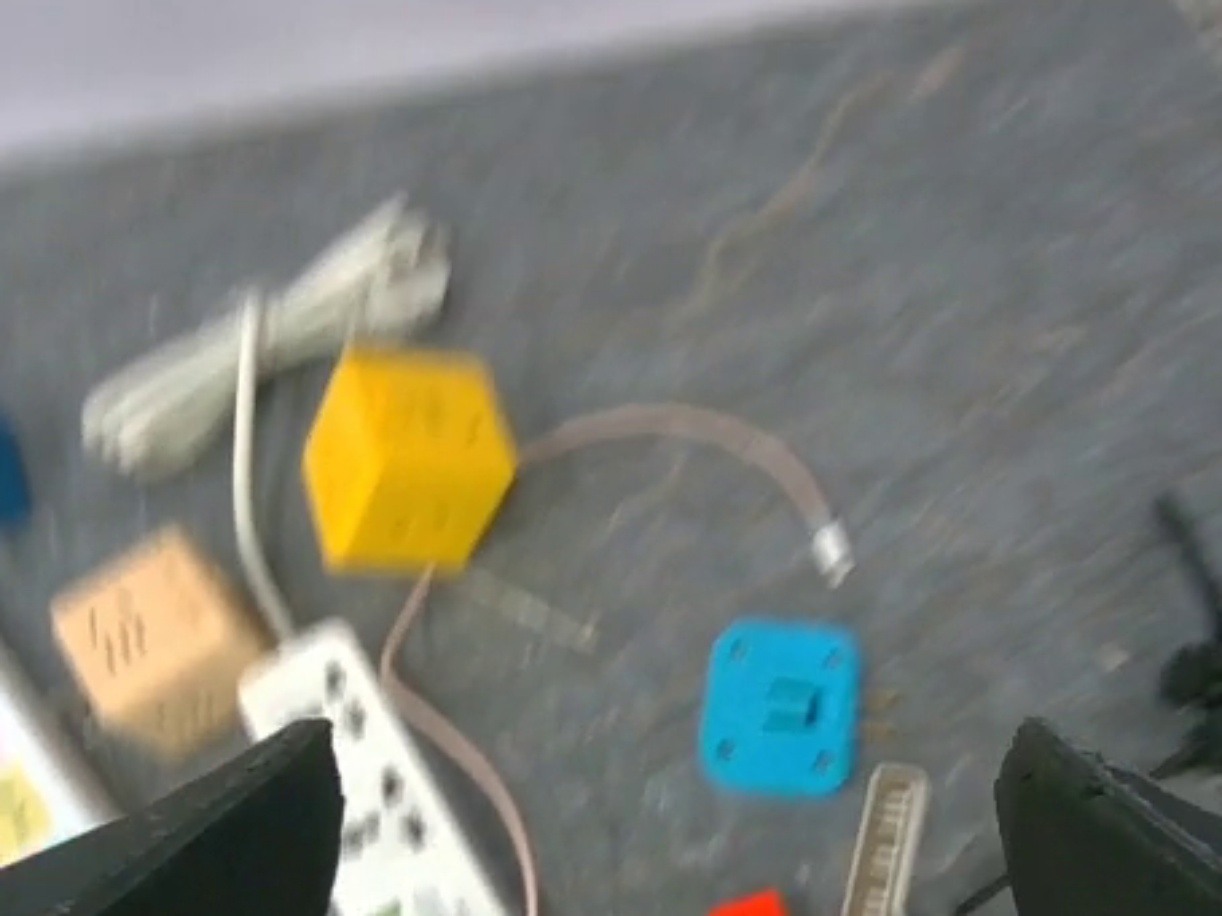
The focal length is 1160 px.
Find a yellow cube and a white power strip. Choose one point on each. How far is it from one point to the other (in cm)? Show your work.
Yellow cube: pixel (406, 460), depth: about 41.9 cm
White power strip: pixel (414, 895), depth: about 40.0 cm
Offset across the image: about 15.3 cm
Depth offset = 41.9 - 40.0 = 1.9 cm
Distance = sqrt(offset across the image^2 + depth offset^2) = sqrt(15.3^2 + 1.9^2) = 15.4 cm
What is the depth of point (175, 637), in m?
0.420
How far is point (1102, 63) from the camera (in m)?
0.565
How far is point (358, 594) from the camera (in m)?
0.484
